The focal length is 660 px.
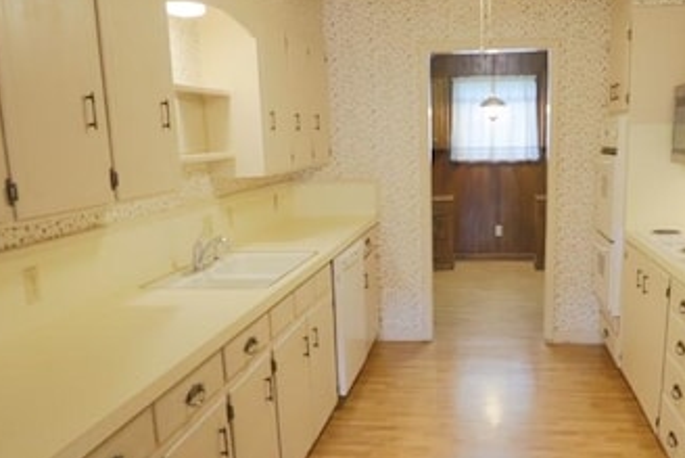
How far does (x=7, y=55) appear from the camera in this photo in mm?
1740

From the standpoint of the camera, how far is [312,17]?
14.9ft

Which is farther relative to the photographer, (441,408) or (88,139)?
(441,408)

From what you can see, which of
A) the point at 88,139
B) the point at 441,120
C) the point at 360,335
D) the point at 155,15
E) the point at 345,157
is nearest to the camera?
the point at 88,139

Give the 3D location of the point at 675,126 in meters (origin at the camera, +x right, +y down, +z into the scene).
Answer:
(1.86, -0.57, 3.58)

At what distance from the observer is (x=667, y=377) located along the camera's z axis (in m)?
2.87

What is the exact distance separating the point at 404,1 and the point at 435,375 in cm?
258

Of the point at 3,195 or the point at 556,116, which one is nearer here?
the point at 3,195

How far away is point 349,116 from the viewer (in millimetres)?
4865

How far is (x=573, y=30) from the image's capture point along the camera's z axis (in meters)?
4.45

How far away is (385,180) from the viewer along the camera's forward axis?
486 centimetres

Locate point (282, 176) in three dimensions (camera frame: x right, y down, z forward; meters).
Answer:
(-0.39, -0.35, 4.64)

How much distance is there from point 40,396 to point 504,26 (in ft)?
12.8

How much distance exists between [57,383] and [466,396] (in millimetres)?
2647

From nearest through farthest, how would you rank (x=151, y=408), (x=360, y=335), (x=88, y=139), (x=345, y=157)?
(x=151, y=408), (x=88, y=139), (x=360, y=335), (x=345, y=157)

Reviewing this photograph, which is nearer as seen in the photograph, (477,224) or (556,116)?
(556,116)

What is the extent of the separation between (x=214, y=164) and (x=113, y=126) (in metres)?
1.28

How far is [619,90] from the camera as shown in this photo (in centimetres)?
400

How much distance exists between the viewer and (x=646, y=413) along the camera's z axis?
3265 mm

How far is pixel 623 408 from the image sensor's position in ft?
11.5

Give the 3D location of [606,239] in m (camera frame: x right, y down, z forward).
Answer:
(1.70, 0.07, 4.09)

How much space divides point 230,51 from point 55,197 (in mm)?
1713

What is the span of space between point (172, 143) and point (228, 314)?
0.69m
